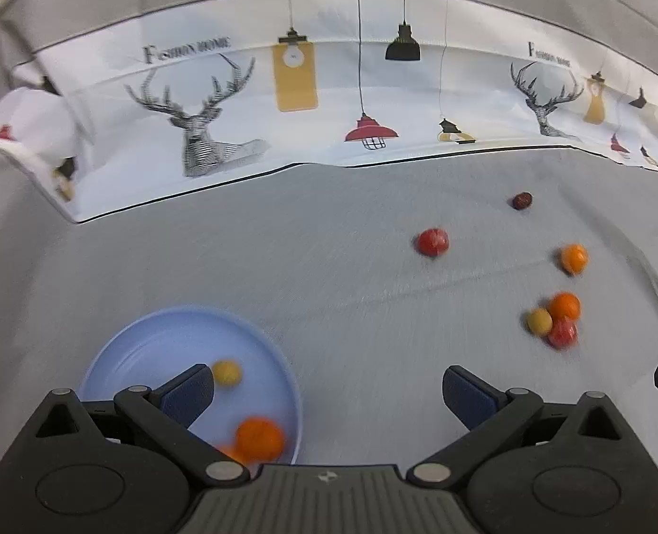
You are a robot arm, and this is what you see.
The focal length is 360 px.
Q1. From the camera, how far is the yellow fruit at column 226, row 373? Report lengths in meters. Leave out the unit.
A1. 0.274

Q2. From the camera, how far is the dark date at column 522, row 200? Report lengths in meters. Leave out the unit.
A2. 0.416

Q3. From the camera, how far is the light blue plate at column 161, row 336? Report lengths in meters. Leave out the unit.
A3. 0.295

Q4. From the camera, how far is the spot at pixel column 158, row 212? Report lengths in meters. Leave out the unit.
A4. 0.406

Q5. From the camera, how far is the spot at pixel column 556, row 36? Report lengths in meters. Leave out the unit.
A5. 0.440

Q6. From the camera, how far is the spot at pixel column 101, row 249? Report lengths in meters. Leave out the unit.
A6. 0.368

